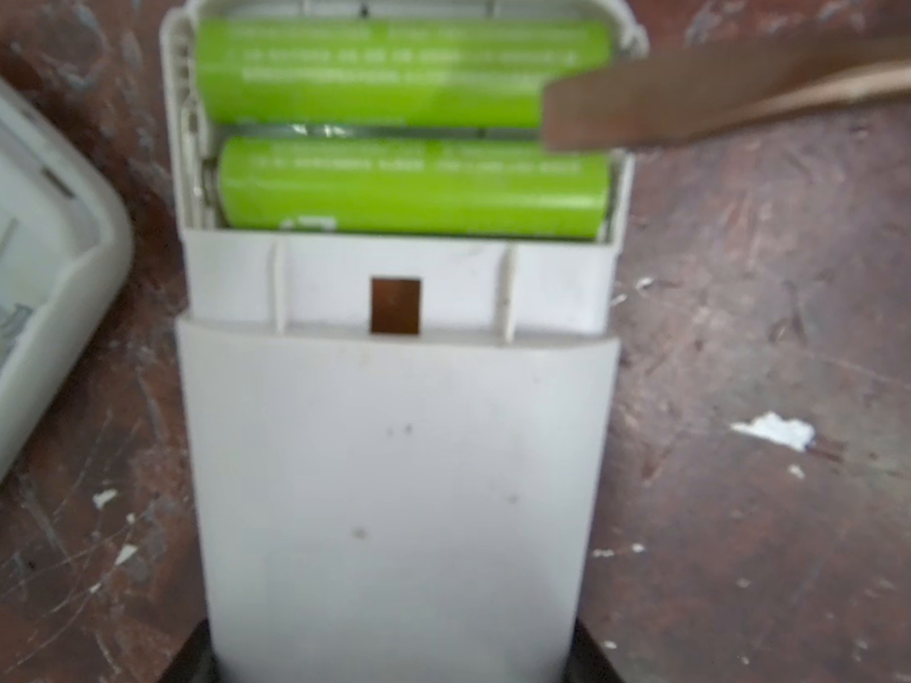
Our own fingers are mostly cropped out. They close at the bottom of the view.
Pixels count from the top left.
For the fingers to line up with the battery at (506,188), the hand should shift 13 mm right.
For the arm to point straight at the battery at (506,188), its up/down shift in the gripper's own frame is 74 mm up.
